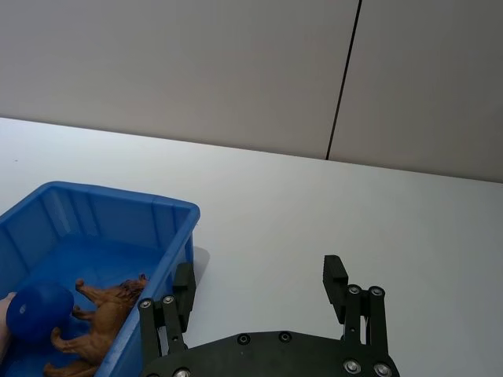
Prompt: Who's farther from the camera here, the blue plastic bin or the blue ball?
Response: The blue plastic bin.

